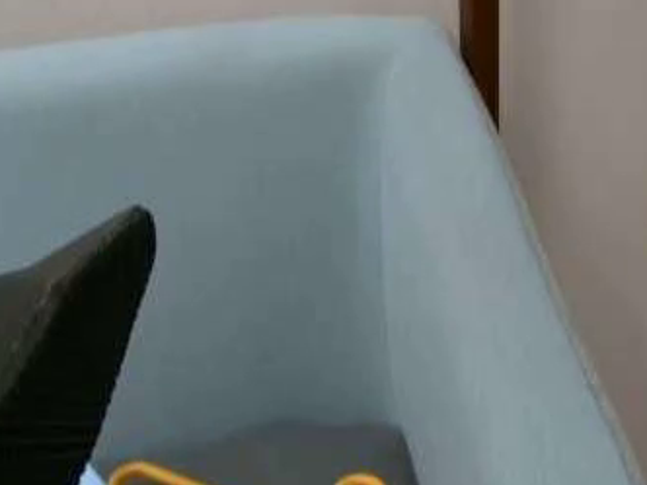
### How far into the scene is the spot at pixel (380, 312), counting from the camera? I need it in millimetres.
804

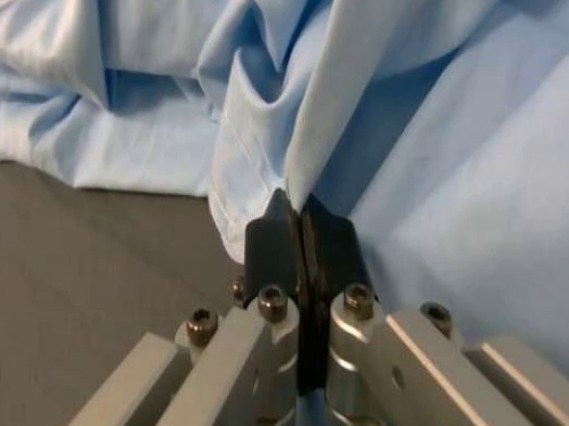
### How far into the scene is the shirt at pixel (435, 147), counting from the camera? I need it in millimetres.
126

